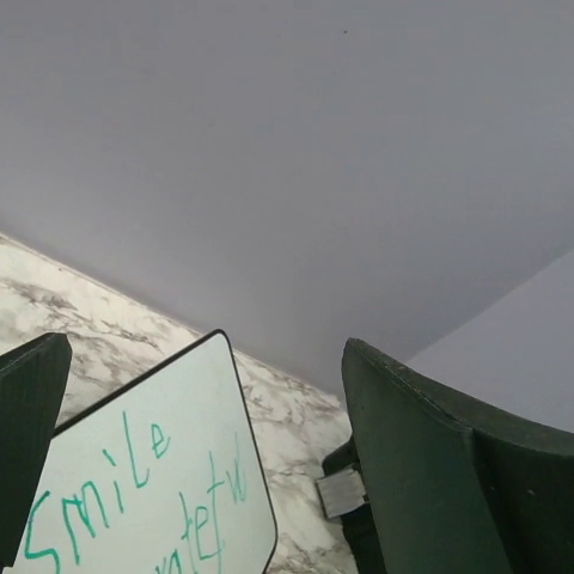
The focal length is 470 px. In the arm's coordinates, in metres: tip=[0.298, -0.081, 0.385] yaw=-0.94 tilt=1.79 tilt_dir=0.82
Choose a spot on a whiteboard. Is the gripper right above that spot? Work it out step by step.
Whiteboard: pixel (153, 484)
Going straight down, the gripper lands: below the picture
Offset right in the picture ≈ 0.135 m
Offset up in the picture ≈ 0.133 m
Picture right, in the arm's axes = (cos(yaw), sin(yaw)) = (cos(-0.94), sin(-0.94)) = (0.590, -0.808)
Picture up, in the arm's axes = (-sin(yaw), cos(yaw)) = (0.808, 0.590)
Move = offset right × picture right + offset up × picture up = 0.135 × (0.590, -0.808) + 0.133 × (0.808, 0.590) = (0.187, -0.031) m
Goal = tip + move = (0.298, -0.081) + (0.187, -0.031) = (0.485, -0.112) m
Distance to move = √(0.187² + (-0.031)²) = 0.190 m
Lined up (within 0.02 m)? 0.190 ≥ 0.02, so no
